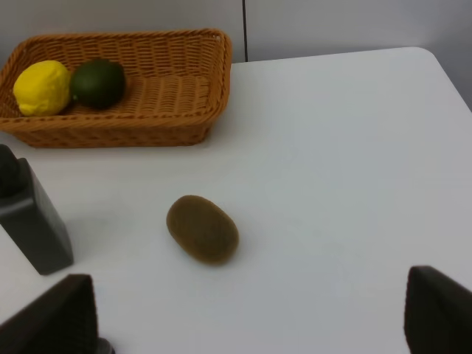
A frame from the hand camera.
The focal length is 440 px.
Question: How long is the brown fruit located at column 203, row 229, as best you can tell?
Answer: Roughly 82 millimetres.

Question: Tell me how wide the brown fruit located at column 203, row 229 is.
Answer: Probably around 53 millimetres.

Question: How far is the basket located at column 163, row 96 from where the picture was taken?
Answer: I'd estimate 641 millimetres.

